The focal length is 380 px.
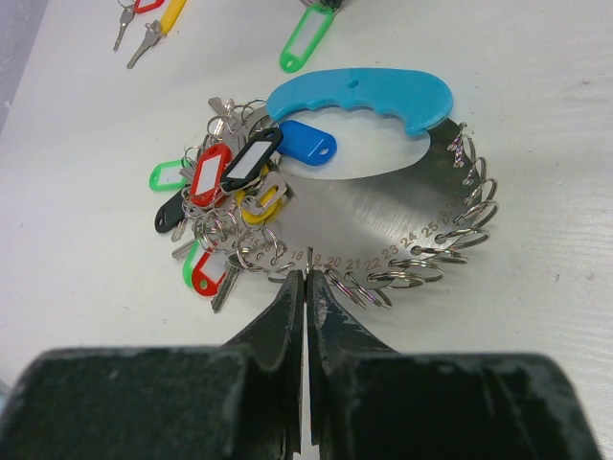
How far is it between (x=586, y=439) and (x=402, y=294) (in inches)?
5.51

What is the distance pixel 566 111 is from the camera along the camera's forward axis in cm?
15.2

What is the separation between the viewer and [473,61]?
0.177m

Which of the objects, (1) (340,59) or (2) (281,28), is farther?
(2) (281,28)

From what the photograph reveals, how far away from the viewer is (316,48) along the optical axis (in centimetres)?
23.3

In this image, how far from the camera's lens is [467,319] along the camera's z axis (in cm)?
15.1

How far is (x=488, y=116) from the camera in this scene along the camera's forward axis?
0.167 metres

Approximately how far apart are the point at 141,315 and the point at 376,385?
259 mm

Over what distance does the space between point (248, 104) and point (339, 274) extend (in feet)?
0.467

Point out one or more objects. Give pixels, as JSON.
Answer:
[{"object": "keyring disc", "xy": [383, 220]}]

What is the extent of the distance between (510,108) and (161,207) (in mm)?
225

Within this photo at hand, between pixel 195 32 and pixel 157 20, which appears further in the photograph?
pixel 157 20

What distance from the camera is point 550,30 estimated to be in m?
0.163

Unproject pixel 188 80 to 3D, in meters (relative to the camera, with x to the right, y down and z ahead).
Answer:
(-0.099, -0.119, 0.297)

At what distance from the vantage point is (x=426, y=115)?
0.173m

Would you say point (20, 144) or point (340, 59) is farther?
point (20, 144)

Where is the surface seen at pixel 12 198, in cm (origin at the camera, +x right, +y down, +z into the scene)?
(-33.7, -3.4, 41.6)

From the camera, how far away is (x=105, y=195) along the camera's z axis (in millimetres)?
318
